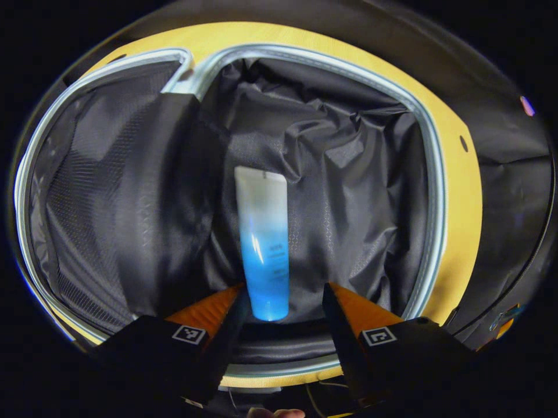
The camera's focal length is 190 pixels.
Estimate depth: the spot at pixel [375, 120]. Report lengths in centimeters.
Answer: 16.8
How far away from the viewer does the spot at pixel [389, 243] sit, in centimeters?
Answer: 16.9
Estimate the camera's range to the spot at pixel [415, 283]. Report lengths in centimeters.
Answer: 12.9
